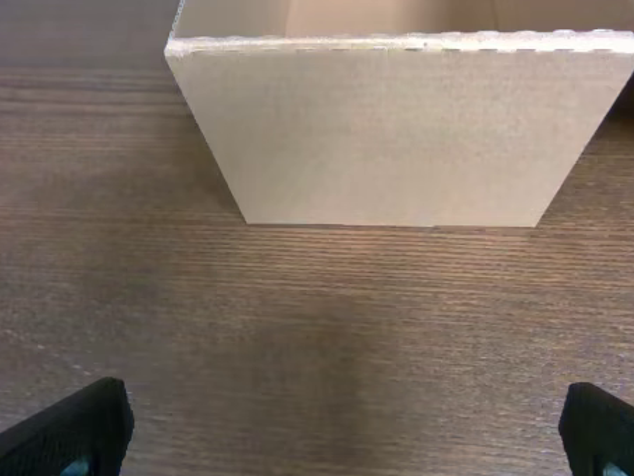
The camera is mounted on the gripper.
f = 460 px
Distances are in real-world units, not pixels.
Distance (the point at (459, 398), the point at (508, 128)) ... 102 mm
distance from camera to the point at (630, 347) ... 171 mm
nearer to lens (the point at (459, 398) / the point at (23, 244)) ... The point at (459, 398)
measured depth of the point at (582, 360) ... 172 mm
